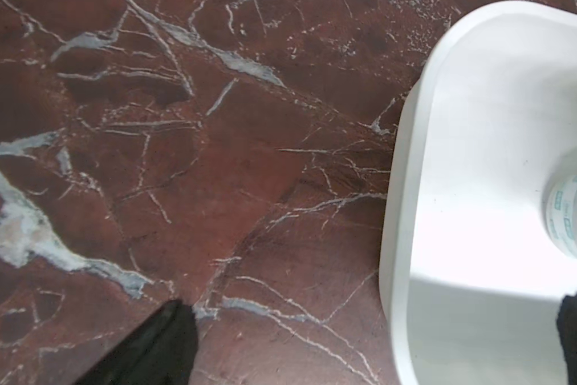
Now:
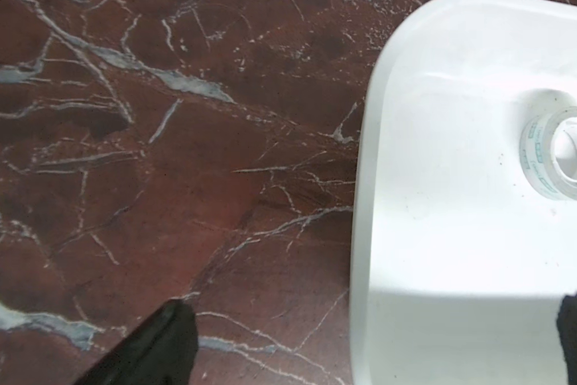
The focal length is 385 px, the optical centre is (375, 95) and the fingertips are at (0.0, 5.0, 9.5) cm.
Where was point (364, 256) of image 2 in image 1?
[407, 242]
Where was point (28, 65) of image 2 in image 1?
[105, 34]
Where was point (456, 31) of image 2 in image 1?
[498, 38]
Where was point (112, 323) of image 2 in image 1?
[161, 276]
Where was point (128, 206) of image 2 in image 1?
[183, 171]
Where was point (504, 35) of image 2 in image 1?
[540, 47]
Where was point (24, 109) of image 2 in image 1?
[99, 73]
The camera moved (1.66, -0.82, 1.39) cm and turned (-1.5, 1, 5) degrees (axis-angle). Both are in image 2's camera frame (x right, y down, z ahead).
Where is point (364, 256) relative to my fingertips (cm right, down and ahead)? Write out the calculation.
Match in image 1: (407, 242)
Lens distortion: small
Corrected for the turn = (407, 242) rotated by (1.5, -1, -5) degrees = (412, 227)
Parallax in x = 412 − 364 = 48 px
Pixels from centre = 412 − 375 = 37 px
Depth = (focal length × move right − pixels from centre × move ahead) ÷ parallax = (385 × 1.66 − 37 × 1.39) ÷ 48 = (639.1 − 51.43) ÷ 48 = 587.67 ÷ 48 = 12.2 cm
Right of the camera ≈ -0.3 cm
Down from the camera ≈ 4.8 cm
Offset = (right, down, depth) − fingertips = (-0.3, 4.8, 12.2) − (0.0, 5.0, 9.5) = (-0.3, -0.2, 2.7) cm
Between the fingers? no
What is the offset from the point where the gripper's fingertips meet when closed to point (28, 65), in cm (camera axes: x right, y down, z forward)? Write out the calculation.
Match in image 1: (105, 34)
Lens distortion: small
Corrected for the turn = (105, 34) rotated by (1.5, -1, -5) degrees = (89, 47)
Parallax in x = 89 − 28 = 61 px
Pixels from centre = 89 − 375 = -286 px
Depth = (focal length × move right − pixels from centre × move ahead) ÷ parallax = (385 × 1.66 − (-286) × 1.39) ÷ 61 = (639.1 − (-397.54)) ÷ 61 = 1036.64 ÷ 61 = 17.0 cm
Right of the camera = (x − centre x) × depth ÷ focal length = (28 − 375) × 17.0 ÷ 385 = -15.3 cm
Down from the camera = (y − centre y) × depth ÷ focal length = (65 − 95) × 17.0 ÷ 385 = -1.3 cm
Offset = (right, down, depth) − fingertips = (-15.3, -1.3, 17.0) − (0.0, 5.0, 9.5) = (-15.3, -6.3, 7.5) cm
Between the fingers? no
